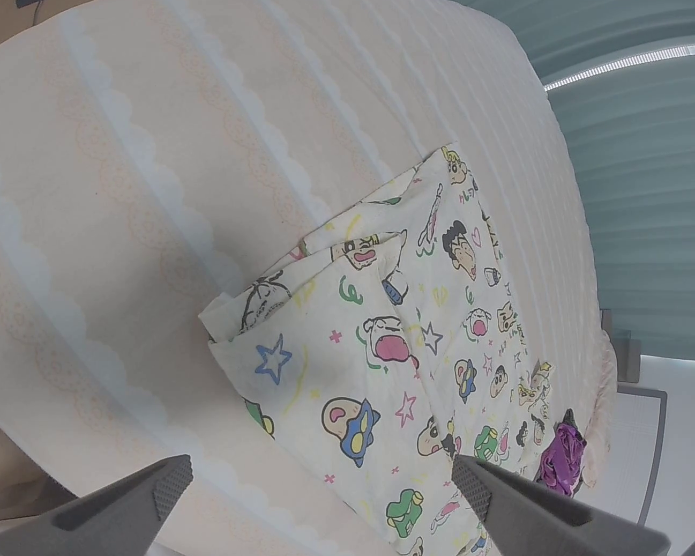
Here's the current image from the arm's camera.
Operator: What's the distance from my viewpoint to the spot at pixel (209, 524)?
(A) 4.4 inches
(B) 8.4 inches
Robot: A
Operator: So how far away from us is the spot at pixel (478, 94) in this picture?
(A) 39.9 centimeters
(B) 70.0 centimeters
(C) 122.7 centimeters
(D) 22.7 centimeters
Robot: A
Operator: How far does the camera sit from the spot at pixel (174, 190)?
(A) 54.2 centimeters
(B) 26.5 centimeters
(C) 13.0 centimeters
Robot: C
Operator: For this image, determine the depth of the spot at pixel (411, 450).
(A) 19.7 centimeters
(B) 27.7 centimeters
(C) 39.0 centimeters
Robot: A
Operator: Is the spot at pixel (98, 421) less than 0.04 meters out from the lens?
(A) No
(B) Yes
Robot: A
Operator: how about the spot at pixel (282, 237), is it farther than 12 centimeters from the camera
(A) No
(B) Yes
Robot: B
